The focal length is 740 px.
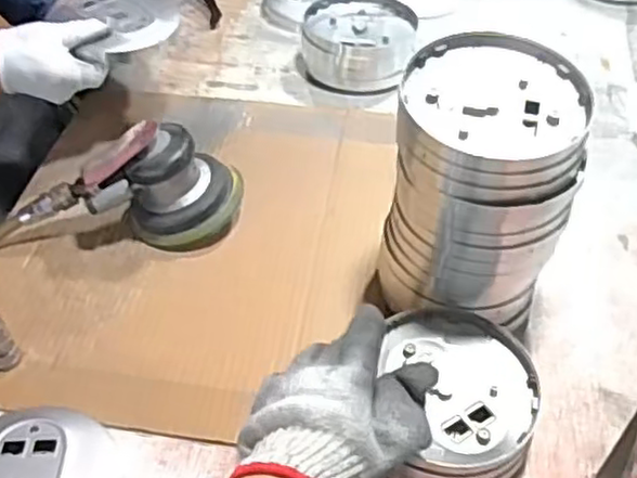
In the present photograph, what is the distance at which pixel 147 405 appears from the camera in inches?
22.90

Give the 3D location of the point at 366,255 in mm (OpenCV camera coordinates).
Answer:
(44, 15, 685)

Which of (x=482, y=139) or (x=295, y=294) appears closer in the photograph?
(x=482, y=139)

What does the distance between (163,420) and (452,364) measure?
23.1 cm

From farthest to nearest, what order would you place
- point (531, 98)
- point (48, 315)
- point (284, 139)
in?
point (284, 139) → point (48, 315) → point (531, 98)

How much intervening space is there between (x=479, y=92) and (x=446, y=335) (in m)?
0.190

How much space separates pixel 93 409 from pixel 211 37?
1.794 ft

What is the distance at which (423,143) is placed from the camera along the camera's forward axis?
529mm

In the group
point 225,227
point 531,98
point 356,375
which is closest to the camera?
point 356,375

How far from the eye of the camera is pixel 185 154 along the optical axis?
0.669m

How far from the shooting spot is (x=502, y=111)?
54.5 centimetres

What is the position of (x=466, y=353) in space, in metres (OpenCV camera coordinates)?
(0.117, 0.091, 0.584)

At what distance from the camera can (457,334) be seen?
59.5 cm

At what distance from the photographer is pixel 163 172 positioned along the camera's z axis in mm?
651

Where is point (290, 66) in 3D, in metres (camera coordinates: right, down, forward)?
(-0.033, -0.206, 0.899)

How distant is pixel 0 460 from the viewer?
0.507 metres

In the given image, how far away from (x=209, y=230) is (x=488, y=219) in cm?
27.1

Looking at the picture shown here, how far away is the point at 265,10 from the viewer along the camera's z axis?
995mm

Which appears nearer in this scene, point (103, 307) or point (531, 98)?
point (531, 98)

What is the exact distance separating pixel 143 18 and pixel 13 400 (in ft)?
1.272

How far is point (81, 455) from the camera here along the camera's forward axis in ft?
1.686

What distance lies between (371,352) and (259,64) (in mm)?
495

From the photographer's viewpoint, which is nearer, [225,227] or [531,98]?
[531,98]
